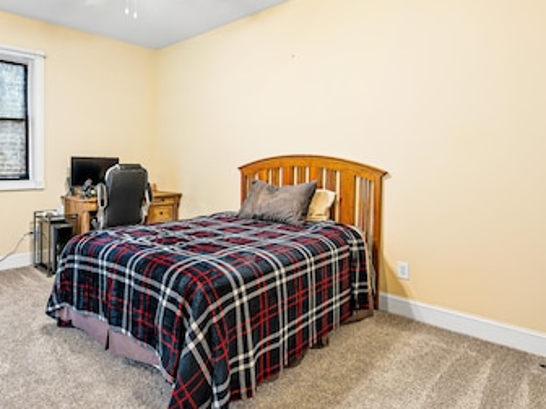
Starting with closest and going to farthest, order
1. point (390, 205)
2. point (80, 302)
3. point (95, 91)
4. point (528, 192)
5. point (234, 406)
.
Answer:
point (234, 406) < point (80, 302) < point (528, 192) < point (390, 205) < point (95, 91)

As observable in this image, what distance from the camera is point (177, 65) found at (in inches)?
192

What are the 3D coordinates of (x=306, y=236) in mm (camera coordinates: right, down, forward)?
(190, 192, 2953)

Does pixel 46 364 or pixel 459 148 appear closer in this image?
pixel 46 364

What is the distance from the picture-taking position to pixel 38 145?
13.1 feet

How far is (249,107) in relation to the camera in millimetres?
4239

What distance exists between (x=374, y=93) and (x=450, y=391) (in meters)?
2.07

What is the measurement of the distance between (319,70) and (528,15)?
4.82 ft

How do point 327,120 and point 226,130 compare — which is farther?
point 226,130

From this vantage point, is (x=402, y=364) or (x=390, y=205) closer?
(x=402, y=364)

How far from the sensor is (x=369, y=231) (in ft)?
11.6

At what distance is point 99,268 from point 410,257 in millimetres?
2261

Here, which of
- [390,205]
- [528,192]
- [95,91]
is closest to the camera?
[528,192]

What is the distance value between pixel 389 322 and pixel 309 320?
92 cm

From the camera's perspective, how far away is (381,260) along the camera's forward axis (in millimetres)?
3525

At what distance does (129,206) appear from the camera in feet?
11.4

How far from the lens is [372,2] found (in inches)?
132

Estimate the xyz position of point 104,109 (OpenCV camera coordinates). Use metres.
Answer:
(-2.03, -1.14, 4.57)

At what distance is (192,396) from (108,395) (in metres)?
0.55

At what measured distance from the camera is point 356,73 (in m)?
3.51

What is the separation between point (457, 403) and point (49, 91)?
423 cm

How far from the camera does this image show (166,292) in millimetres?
2007

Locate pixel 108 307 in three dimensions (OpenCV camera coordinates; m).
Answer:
(-0.96, 0.58, 2.32)
